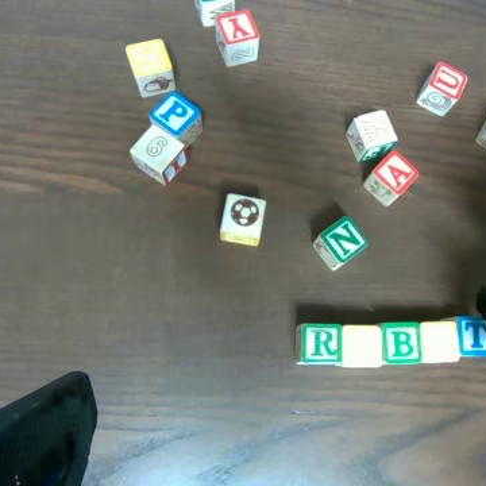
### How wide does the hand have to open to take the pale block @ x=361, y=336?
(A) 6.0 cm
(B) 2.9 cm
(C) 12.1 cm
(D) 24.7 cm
B

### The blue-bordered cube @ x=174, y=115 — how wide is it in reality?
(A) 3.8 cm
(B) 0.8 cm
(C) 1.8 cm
A

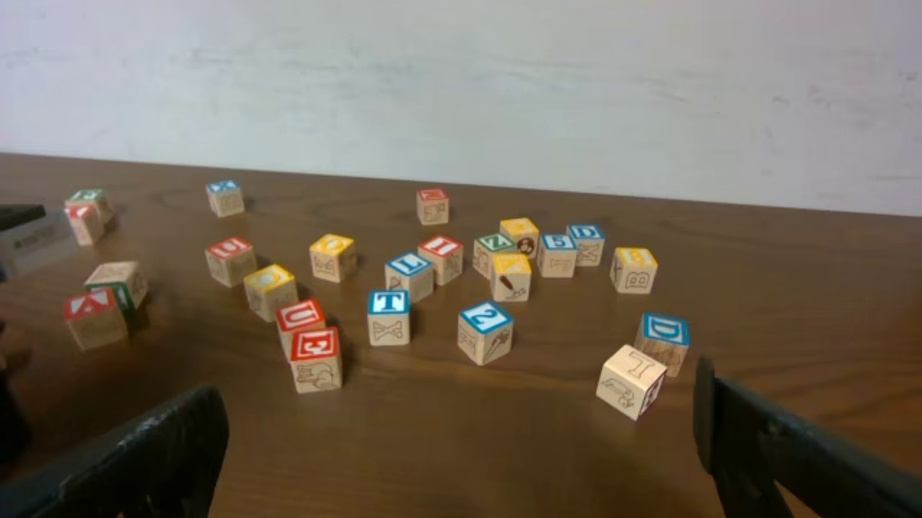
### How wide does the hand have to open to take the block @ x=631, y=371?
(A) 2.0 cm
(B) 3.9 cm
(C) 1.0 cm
B

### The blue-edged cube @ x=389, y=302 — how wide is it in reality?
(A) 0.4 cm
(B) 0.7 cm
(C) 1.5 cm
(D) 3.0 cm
D

